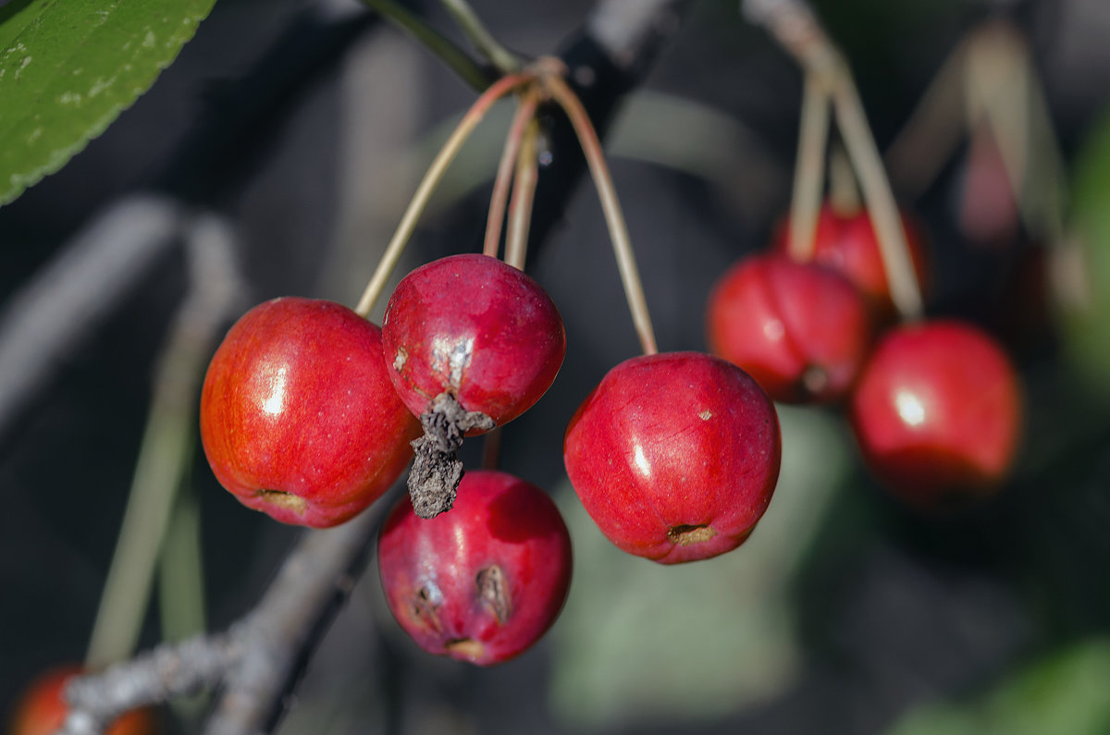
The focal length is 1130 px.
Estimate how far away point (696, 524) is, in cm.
6.9
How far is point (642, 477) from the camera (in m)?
0.068
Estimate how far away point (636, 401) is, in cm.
6.9
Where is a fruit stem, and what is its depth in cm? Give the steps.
Position in the image: (607, 206)
Edge pixels: (551, 69), (656, 351)
Size in the image = √((656 - 551)² + (351 - 69)²) = 301 px
Actual size ≈ 2.1 cm
Depth = focal length × actual size / size in the image = 1130 × 2.1 / 301 = 7.9 cm
